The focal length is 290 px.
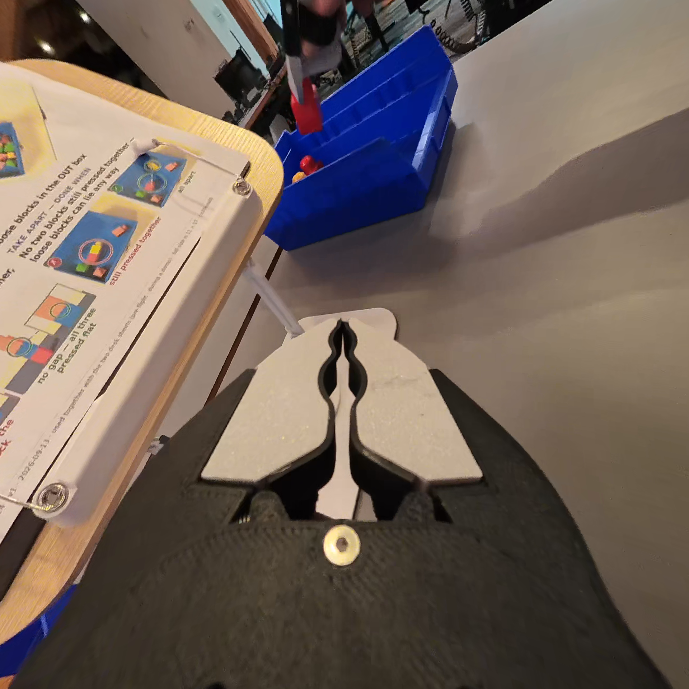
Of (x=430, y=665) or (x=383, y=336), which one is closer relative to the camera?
(x=430, y=665)

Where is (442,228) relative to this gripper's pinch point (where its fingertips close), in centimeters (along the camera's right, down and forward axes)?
(10.9, -11.9, 17.7)

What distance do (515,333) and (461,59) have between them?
0.53m

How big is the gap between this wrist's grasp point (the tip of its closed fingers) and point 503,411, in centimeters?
13.7

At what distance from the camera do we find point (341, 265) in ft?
1.32

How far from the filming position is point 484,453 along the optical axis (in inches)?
2.69

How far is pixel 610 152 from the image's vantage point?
24.5cm

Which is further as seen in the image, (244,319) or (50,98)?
(244,319)

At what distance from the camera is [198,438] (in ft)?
0.23

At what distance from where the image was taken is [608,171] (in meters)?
0.24

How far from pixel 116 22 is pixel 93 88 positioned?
802.6cm

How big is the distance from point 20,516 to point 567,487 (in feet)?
0.91

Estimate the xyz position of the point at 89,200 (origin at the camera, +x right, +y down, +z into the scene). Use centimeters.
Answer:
(-16.8, -9.5, 19.0)

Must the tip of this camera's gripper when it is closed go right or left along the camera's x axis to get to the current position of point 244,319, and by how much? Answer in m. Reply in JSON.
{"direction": "left", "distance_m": 0.171}

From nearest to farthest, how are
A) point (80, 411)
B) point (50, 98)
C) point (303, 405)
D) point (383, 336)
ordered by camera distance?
point (303, 405), point (383, 336), point (80, 411), point (50, 98)

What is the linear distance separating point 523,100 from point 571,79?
4.5 cm

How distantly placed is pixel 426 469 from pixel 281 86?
3.00 m

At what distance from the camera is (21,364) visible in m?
0.15

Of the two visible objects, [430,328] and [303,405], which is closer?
[303,405]

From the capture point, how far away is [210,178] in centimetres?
21.3

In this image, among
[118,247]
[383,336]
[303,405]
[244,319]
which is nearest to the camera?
[303,405]

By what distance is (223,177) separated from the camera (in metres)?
0.21

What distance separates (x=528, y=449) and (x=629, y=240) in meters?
0.17

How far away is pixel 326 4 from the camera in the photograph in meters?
0.26

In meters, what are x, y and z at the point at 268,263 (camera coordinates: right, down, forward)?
(-0.143, -0.153, 0.546)

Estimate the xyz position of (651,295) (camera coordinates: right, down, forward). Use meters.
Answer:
(0.194, -0.031, 0.182)

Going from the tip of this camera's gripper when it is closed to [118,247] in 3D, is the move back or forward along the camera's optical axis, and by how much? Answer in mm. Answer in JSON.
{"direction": "forward", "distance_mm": 41}
